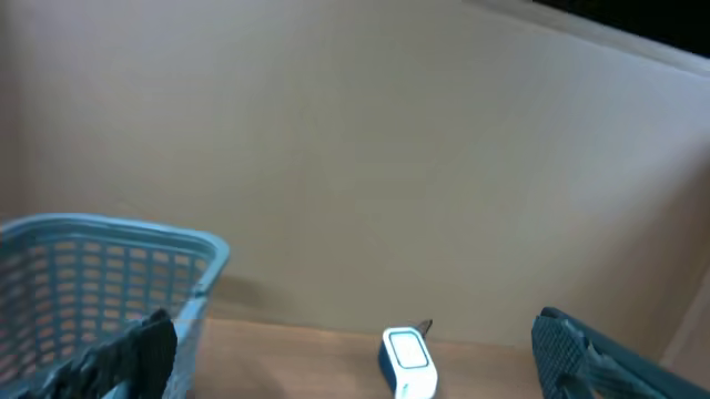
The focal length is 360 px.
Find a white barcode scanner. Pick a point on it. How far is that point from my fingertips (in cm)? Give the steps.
Where the fingertips would meet: at (353, 327), depth: about 9.5 cm
White barcode scanner: at (407, 367), depth: about 69.1 cm
Forward = object depth - fingertip depth = 69.1 - 9.5 = 59.6 cm
Right of the fingertips: about 9.8 cm
Down from the fingertips: about 28.8 cm
Distance = sqrt(forward^2 + right^2 + down^2) = sqrt(59.6^2 + 9.8^2 + 28.8^2) = 66.9 cm
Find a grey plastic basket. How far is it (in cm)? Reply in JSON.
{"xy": [94, 269], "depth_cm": 55.6}
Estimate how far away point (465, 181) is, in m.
0.76
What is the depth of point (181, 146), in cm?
68.9
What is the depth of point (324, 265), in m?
0.80
